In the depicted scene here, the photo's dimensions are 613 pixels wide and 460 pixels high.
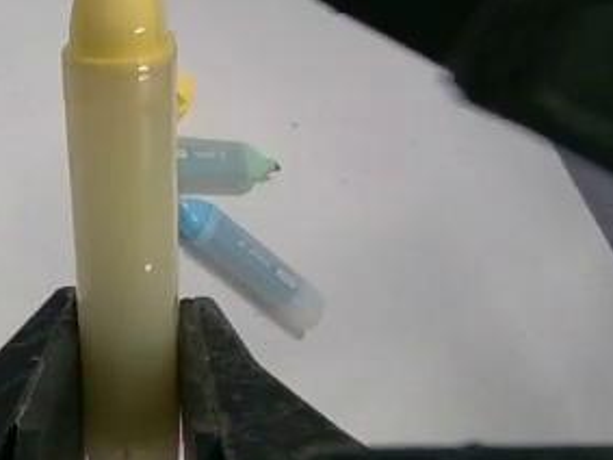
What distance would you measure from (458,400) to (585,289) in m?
0.214

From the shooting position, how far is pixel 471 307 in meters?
0.551

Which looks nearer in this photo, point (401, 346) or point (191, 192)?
point (191, 192)

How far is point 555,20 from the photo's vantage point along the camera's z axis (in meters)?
0.092

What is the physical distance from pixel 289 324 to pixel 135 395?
31.0 centimetres

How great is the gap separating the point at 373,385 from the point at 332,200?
10.6 centimetres

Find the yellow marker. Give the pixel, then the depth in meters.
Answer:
(120, 74), 0.101 meters

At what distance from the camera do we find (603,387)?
62.7cm

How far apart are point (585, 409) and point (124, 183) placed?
54.8cm

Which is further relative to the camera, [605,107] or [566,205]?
[566,205]

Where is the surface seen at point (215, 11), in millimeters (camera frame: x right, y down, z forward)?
(-53, -125, 484)

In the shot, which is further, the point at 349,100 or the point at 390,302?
the point at 349,100

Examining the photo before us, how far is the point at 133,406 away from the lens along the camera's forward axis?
117mm

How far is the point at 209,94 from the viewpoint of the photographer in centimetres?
45.2

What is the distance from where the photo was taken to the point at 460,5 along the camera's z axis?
157 mm

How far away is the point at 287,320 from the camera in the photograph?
426mm

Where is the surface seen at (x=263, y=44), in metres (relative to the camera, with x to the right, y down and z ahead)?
(-0.027, -0.110, 0.505)

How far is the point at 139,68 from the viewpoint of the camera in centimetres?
10.2
